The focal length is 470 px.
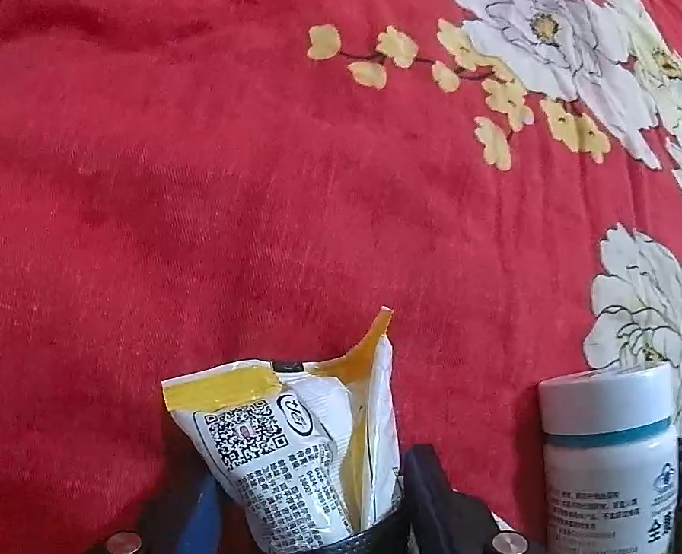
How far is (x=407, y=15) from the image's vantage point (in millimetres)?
185

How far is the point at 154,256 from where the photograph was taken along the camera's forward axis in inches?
4.54

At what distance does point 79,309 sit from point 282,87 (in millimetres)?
94

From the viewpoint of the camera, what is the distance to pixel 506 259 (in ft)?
0.513

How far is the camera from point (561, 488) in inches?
5.00

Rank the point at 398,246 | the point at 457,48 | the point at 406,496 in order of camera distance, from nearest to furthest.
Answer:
the point at 406,496 < the point at 398,246 < the point at 457,48

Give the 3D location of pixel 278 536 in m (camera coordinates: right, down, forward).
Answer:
(-0.013, 0.056, 0.090)

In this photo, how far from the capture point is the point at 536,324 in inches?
6.02

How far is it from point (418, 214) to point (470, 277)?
0.026 meters

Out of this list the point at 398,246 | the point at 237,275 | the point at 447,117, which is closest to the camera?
the point at 237,275

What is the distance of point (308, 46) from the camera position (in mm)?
157

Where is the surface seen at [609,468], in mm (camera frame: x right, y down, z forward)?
(81, 54, 115)

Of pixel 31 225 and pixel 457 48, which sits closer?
pixel 31 225

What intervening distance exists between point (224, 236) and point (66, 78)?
0.079m

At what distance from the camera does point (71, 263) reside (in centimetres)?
10.7

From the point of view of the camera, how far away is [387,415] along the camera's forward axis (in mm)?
106

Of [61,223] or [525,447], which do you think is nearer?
[61,223]

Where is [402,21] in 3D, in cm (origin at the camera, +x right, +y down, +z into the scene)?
(2.7, -11.1, 18.1)

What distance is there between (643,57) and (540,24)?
0.116m

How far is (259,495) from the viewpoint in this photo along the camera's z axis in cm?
9.2

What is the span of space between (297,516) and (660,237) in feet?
0.701

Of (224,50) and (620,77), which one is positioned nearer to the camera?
(224,50)
